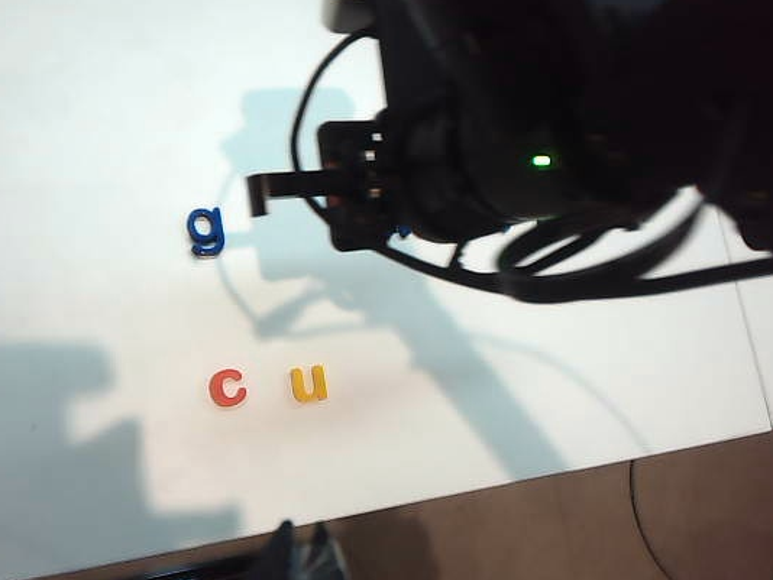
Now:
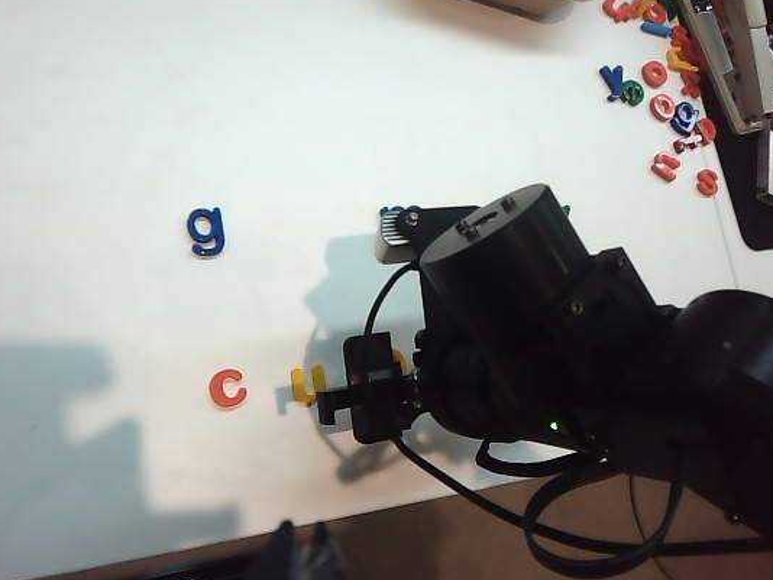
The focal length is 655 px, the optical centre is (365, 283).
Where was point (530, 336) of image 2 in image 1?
moved
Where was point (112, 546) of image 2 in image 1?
[112, 545]
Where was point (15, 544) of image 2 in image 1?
[15, 544]
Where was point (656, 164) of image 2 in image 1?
hidden
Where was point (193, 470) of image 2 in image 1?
[193, 470]
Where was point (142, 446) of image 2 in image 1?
[142, 446]
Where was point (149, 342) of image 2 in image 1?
[149, 342]
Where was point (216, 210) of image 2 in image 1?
[216, 210]
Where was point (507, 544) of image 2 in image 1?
[508, 542]
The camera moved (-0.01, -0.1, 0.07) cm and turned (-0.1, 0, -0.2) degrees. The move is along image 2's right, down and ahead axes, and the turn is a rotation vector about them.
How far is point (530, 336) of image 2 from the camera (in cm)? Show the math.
In image 1: it moved, so can't triangulate
Estimated depth ≈ 24.8 cm
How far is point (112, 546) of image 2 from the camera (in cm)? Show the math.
In image 1: (112, 545)
Lens distortion: small
With the camera's turn undone = (112, 545) rotated by (0.1, 0, 0.2) degrees = (111, 543)
Disparity in y = 543 - 546 = -3 px, too small to triangulate
Estimated depth ≈ 38.1 cm
